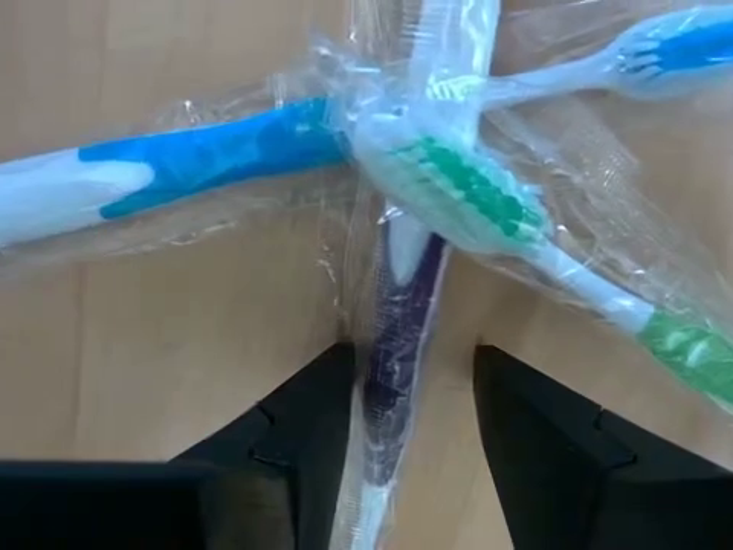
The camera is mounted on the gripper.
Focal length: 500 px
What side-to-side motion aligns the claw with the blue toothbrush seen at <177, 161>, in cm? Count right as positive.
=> -4.1
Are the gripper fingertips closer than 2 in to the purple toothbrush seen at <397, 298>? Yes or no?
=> Yes
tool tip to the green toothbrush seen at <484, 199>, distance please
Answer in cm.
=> 4.6
